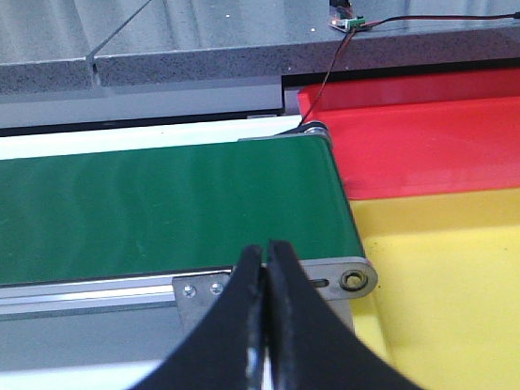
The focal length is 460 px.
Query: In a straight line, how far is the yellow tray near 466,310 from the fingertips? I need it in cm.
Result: 23.8 centimetres.
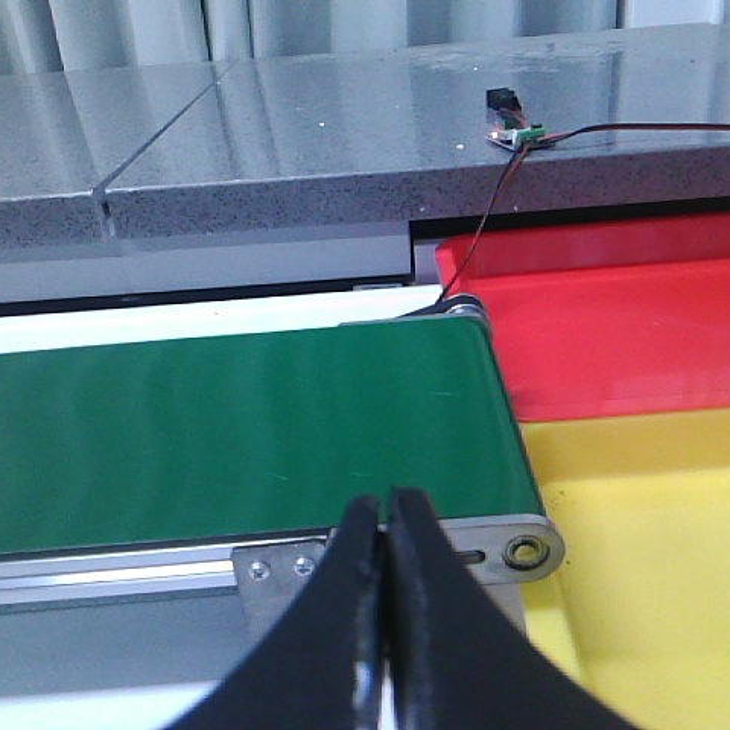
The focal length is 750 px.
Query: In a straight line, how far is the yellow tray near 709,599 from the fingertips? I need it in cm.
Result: 23.9 centimetres.
